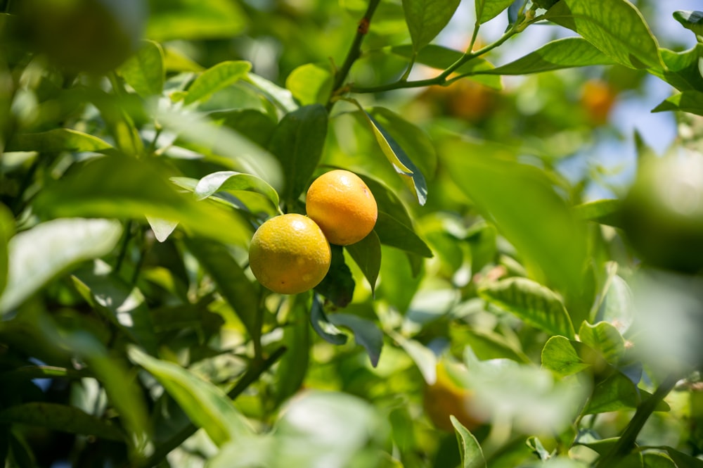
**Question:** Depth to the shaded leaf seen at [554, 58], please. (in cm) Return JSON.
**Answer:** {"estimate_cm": 53.0}

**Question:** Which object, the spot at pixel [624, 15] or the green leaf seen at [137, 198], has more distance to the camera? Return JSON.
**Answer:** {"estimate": "spot at pixel [624, 15]"}

